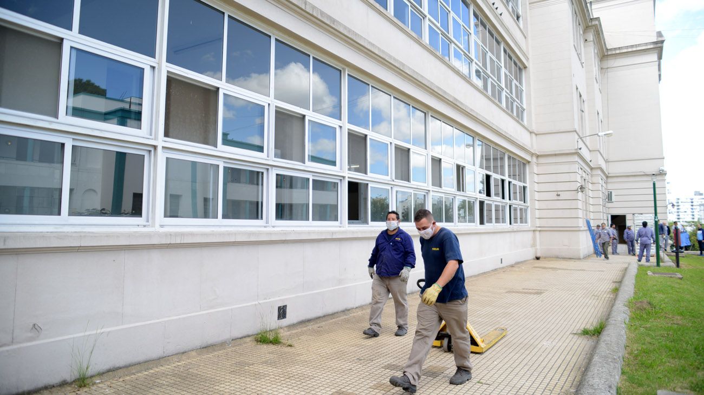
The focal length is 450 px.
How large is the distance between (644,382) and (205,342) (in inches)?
201

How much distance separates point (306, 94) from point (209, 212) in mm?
3120

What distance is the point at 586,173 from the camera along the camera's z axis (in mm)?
27625

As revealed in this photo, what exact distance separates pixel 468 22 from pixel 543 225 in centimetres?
1219

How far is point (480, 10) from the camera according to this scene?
1725 centimetres

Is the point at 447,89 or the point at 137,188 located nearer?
the point at 137,188

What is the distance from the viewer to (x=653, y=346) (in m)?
5.90

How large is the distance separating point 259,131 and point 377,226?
395 cm

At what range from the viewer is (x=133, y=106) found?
557 cm

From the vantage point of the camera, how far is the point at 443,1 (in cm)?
1424

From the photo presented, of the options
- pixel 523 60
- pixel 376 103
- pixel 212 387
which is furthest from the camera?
pixel 523 60

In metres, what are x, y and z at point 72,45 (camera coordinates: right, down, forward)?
(-3.08, -1.68, 4.93)

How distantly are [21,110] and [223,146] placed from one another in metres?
2.52

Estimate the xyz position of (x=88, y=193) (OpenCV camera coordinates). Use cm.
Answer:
(-298, -5, 505)

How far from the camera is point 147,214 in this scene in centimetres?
557

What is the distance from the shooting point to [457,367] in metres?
4.92

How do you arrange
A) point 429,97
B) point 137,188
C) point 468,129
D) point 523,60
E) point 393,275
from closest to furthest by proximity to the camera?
point 137,188
point 393,275
point 429,97
point 468,129
point 523,60

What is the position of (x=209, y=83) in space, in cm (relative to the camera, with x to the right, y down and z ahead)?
(-206, -165, 645)

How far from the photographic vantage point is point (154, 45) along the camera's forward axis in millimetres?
5824

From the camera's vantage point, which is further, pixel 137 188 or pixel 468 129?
pixel 468 129

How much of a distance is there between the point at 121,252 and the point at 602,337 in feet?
20.5

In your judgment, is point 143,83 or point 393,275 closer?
point 143,83

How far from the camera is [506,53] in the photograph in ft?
68.6
